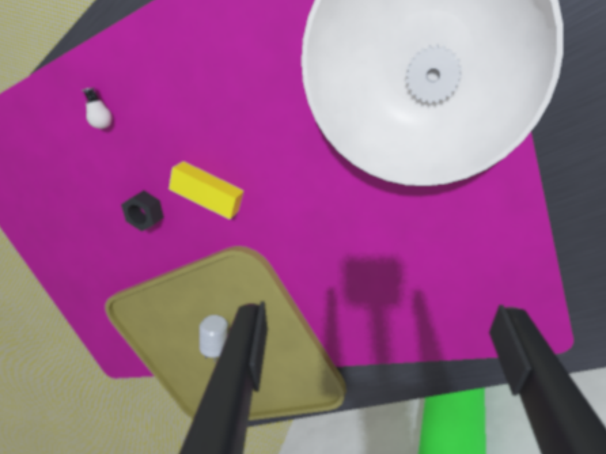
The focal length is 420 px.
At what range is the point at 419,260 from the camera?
1.343ft

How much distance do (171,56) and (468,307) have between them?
376 mm

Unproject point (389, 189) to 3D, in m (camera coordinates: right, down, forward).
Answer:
(0.080, -0.034, 0.386)

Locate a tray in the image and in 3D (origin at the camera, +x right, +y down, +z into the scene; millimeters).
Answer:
(218, 290), at (-104, 77, 522)

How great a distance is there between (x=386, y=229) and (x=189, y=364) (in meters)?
0.376

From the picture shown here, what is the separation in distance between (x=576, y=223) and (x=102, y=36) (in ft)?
1.530

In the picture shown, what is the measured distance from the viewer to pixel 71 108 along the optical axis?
1.544 feet

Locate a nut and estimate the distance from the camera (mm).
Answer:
(137,215), 500 mm

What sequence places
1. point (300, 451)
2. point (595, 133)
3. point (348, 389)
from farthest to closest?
point (300, 451), point (348, 389), point (595, 133)

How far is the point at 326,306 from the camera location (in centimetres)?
47.8

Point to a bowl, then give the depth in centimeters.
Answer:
[411,18], 31.1 centimeters

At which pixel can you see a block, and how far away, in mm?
(205, 189), 435 mm

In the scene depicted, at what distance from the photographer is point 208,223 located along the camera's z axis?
1.577 ft

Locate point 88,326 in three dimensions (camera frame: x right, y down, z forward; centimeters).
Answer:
(-32.8, 15.3, 66.2)

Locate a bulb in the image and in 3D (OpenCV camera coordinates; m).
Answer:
(97, 109), at (-0.209, -0.120, 0.437)

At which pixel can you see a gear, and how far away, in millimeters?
[442, 64], 308 millimeters

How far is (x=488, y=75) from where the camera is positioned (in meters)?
0.309

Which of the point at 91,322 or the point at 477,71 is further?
the point at 91,322

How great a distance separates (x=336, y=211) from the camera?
41.6 centimetres

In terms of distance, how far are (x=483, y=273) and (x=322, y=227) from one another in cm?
16.1

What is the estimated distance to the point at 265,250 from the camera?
0.471 m

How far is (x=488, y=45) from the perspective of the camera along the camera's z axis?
0.301 m
